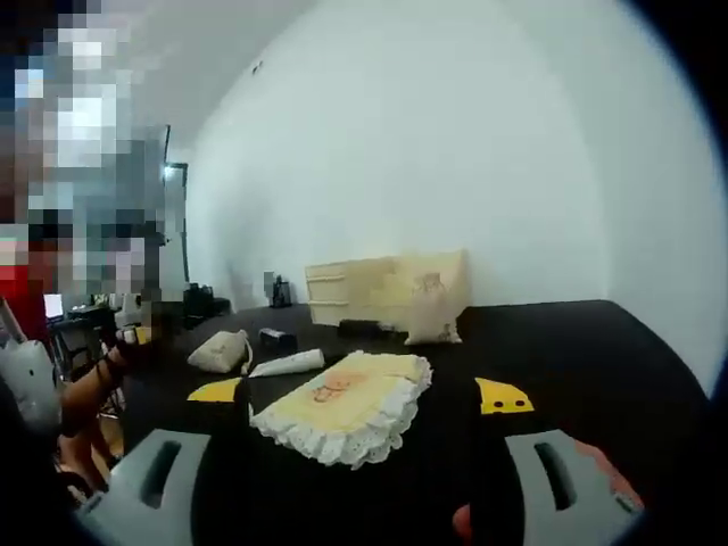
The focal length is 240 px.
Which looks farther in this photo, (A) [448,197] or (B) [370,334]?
(A) [448,197]

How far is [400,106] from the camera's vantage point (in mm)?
608

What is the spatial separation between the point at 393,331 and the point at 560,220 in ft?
1.52

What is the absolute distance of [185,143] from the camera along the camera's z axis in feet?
5.80

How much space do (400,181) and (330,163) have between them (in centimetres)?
29.6

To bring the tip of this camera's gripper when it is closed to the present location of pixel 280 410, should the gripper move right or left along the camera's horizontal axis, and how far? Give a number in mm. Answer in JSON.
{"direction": "left", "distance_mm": 89}

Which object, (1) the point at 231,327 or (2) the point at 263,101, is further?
(2) the point at 263,101

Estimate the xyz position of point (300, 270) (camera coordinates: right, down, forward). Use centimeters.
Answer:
(-24.2, -0.9, 93.9)

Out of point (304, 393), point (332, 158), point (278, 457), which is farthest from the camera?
point (332, 158)

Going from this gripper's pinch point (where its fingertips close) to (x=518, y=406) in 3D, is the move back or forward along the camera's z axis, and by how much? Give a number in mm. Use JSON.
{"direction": "back", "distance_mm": 56}

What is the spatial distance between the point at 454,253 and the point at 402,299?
0.18 m

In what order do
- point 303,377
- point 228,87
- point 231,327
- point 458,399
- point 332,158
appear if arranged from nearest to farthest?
point 458,399, point 303,377, point 231,327, point 332,158, point 228,87

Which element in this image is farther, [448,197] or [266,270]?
[266,270]

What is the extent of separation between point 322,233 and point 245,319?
0.41 meters

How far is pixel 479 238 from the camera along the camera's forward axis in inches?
21.28

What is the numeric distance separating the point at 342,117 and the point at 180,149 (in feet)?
7.64

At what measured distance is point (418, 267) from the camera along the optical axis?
62.6 cm

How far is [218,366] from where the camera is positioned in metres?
0.30

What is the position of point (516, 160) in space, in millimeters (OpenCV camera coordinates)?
(374, -269, 447)

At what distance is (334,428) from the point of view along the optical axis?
0.16 metres

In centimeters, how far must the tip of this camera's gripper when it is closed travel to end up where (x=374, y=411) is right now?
7.7

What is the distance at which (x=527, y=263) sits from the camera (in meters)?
0.47

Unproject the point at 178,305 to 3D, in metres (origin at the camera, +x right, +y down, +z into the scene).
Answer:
(-1.136, 0.204, 1.162)

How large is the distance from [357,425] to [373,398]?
0.134ft

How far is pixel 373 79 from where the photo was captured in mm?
643

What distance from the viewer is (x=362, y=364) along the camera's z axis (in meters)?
0.28

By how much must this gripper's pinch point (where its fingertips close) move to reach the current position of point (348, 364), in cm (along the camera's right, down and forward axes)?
(-2.8, 6.2, 16.5)
